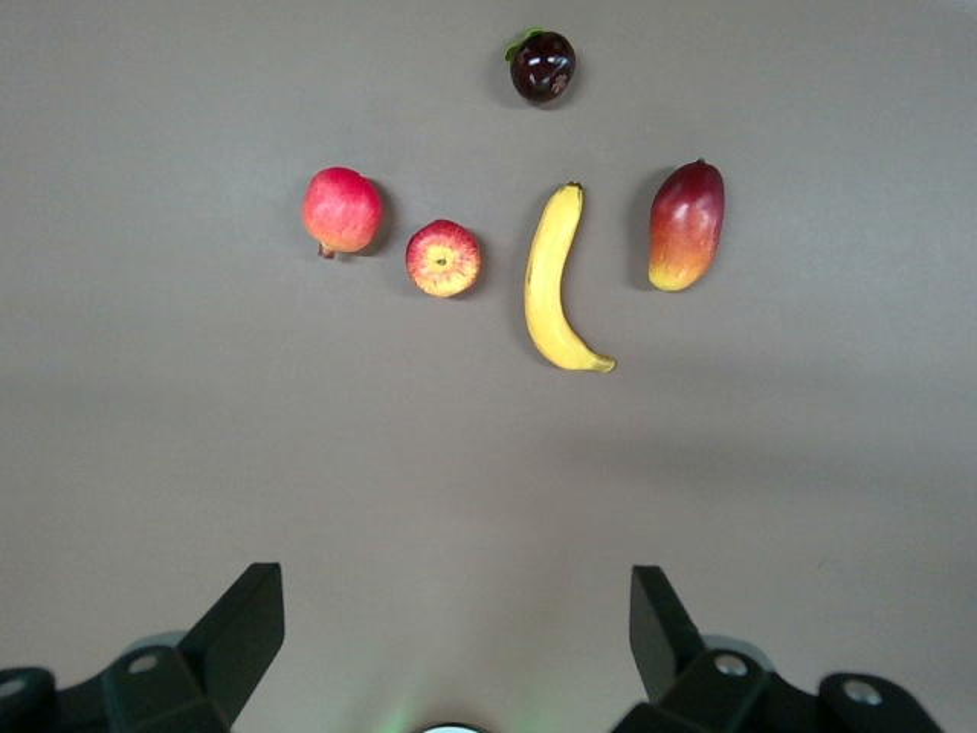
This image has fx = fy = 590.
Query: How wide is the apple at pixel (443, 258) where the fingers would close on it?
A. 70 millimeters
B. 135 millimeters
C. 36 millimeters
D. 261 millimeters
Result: A
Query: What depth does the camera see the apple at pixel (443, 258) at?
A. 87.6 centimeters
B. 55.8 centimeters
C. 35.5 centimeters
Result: B
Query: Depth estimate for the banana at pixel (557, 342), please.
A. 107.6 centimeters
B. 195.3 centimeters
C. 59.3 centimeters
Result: C
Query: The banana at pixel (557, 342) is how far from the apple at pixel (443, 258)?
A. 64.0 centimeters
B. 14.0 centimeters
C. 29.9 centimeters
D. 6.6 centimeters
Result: B
